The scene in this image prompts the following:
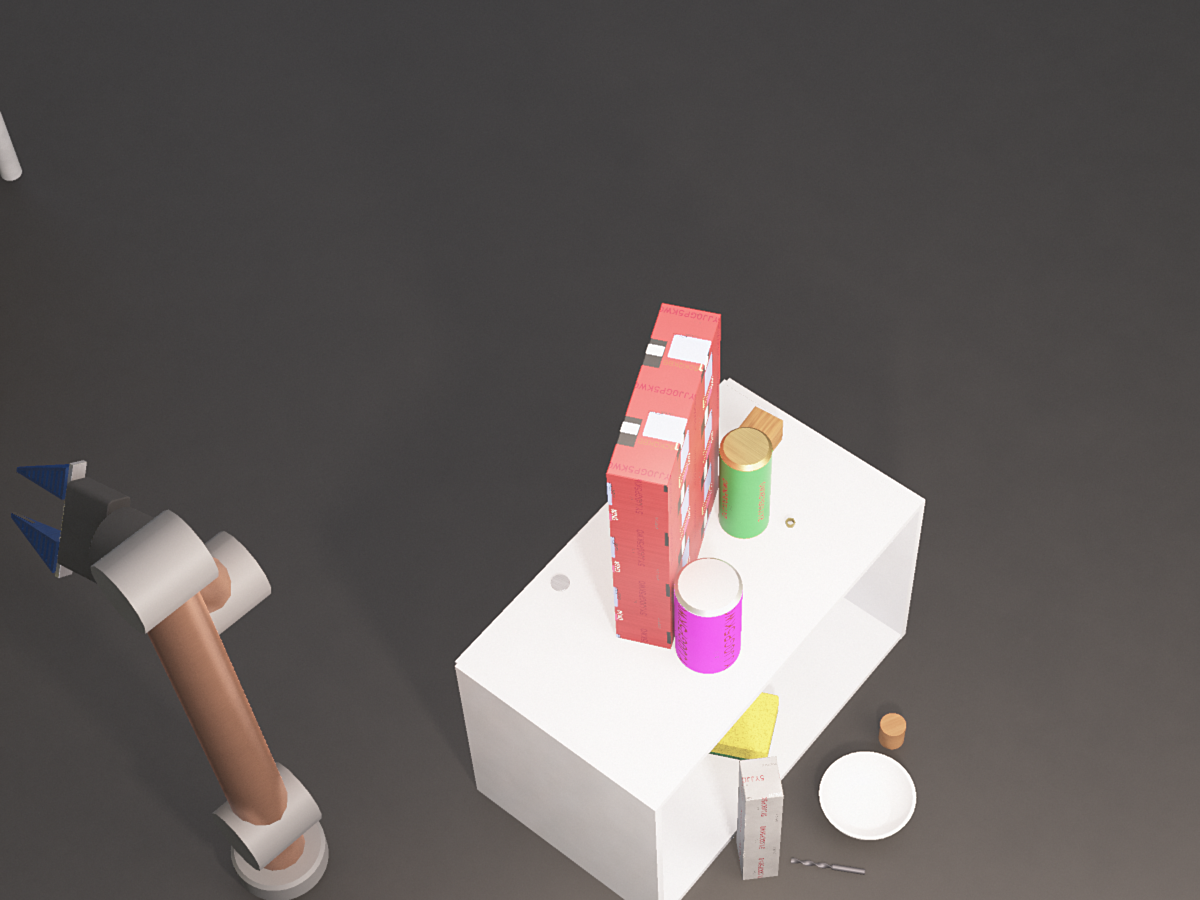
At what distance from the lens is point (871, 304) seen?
287.3cm

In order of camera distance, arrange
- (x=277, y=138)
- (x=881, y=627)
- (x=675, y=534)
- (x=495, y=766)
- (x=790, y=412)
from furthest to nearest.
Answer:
1. (x=277, y=138)
2. (x=790, y=412)
3. (x=881, y=627)
4. (x=495, y=766)
5. (x=675, y=534)

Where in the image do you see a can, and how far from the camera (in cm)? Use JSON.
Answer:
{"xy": [745, 482], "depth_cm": 226.4}

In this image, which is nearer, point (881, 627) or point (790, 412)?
point (881, 627)

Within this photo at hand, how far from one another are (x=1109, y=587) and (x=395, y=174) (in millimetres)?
1079

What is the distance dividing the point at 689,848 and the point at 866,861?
0.623 feet

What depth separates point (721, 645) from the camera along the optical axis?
87.39 inches

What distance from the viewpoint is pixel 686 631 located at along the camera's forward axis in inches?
86.96

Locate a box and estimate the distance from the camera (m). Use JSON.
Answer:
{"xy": [664, 472], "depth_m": 2.049}

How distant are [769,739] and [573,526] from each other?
377 mm

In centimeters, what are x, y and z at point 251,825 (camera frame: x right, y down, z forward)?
(-35.7, 38.5, 234.1)

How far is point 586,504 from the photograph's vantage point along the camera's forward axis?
2.719 meters

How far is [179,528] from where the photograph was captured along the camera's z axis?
6.685 ft

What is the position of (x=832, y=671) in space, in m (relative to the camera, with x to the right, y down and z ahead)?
(0.261, 0.249, 2.570)

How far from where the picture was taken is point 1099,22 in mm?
3136

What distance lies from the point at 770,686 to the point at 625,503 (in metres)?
0.551

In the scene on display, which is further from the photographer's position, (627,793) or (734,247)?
(734,247)

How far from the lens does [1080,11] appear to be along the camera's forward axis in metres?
3.149

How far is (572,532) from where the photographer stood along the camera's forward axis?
8.849ft
